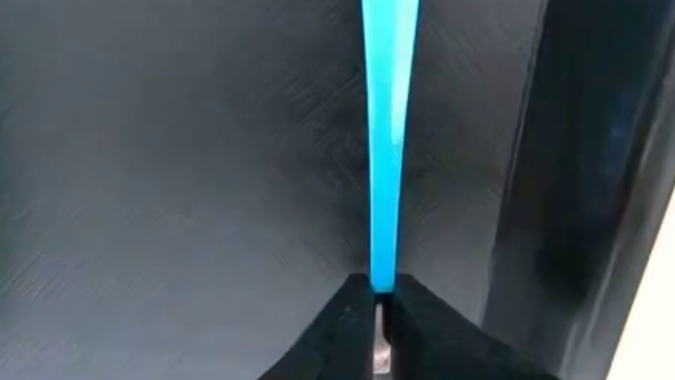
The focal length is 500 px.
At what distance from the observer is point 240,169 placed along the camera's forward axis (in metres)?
0.110

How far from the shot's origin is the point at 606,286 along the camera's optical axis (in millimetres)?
101

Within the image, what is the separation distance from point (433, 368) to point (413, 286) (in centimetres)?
2.3

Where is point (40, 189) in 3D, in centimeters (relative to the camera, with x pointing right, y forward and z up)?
(-6.5, 11.0, 0.0)

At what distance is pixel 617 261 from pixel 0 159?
0.426ft

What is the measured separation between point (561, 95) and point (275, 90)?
0.057 metres

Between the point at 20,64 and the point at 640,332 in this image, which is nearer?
the point at 20,64

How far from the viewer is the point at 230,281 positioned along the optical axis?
0.121 m

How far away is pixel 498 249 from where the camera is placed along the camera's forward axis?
0.378 ft

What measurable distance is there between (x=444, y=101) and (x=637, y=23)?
0.036m

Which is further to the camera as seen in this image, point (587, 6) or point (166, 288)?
point (166, 288)

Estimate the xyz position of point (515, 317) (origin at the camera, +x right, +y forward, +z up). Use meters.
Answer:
(0.042, 0.117, -0.030)

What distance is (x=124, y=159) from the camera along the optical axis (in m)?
0.108

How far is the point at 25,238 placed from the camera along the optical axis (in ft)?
0.375

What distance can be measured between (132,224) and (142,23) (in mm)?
44

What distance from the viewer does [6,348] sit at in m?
0.126

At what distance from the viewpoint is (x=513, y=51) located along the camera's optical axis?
0.324 feet

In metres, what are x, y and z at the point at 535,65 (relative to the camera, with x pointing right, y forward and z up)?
(0.039, 0.099, 0.025)

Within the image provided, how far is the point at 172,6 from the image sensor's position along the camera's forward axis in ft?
0.317

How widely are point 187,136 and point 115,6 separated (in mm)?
28
